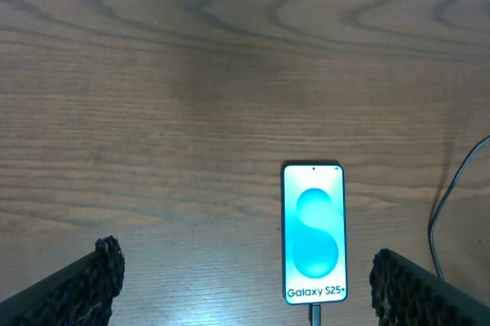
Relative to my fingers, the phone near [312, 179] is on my right.
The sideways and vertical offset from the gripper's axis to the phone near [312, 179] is 0.076 m right and 0.095 m down.
